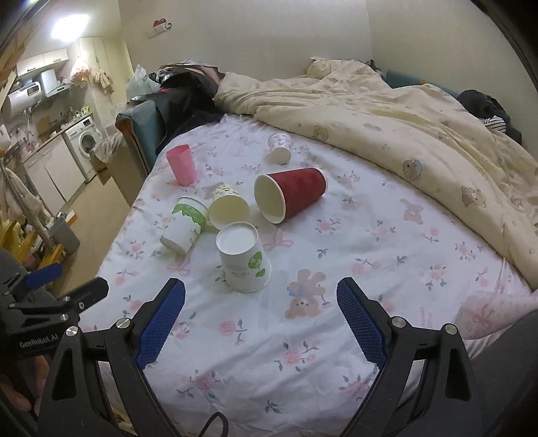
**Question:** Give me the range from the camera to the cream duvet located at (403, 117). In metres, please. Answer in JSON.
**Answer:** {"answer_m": 0.508}

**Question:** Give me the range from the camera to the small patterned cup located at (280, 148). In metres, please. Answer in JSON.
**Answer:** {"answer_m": 0.492}

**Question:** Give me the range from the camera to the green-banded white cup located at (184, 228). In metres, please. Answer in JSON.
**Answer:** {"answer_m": 0.315}

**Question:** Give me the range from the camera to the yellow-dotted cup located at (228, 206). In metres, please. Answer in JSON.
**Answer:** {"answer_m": 0.343}

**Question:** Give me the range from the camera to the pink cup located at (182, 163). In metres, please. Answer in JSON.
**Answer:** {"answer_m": 0.462}

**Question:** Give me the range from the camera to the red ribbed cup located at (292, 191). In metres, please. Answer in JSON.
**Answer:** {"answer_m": 0.332}

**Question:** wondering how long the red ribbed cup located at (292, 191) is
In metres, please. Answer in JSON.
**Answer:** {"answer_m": 0.138}

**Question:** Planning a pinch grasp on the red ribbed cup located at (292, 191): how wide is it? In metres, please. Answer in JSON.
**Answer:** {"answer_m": 0.079}

